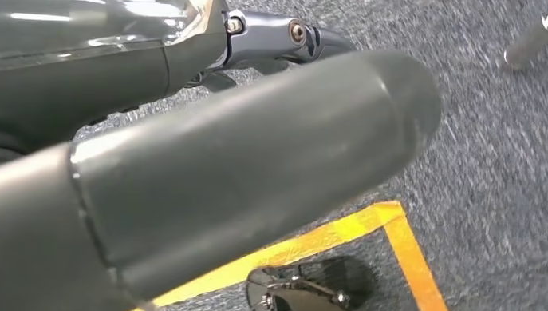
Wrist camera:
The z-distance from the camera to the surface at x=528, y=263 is 45 centimeters.
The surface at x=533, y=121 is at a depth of 45 centimeters.
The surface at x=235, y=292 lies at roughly 51 centimeters from the camera.
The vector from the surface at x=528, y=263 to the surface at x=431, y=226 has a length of 13 centimeters.
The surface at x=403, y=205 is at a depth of 48 centimeters.
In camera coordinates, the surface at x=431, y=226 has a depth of 47 centimeters.
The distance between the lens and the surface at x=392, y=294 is 48 centimeters.
